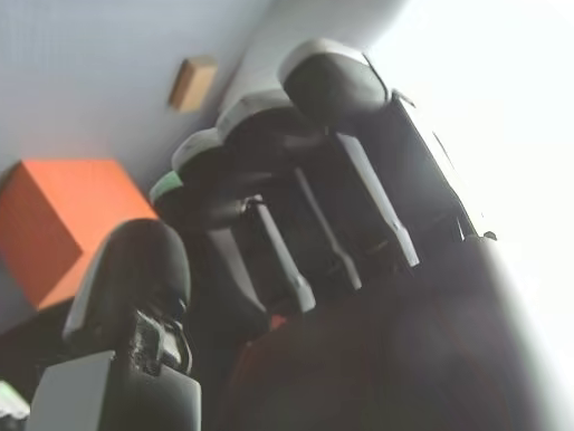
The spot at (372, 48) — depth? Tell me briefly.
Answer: It's 12.7 inches away.
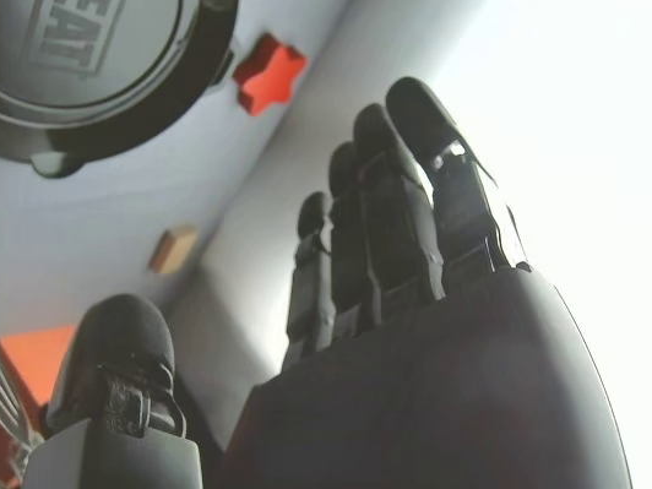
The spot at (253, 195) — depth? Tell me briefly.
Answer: It's 15.6 inches away.
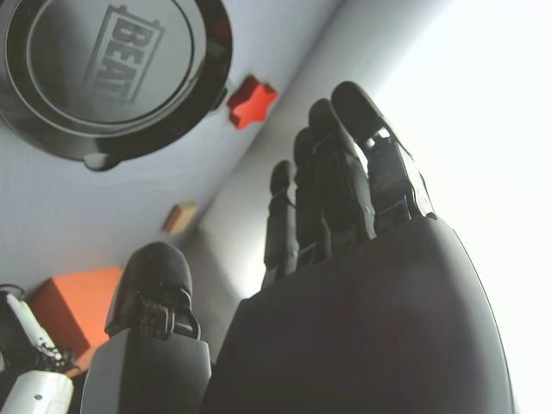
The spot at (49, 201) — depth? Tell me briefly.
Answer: It's 9.1 inches away.
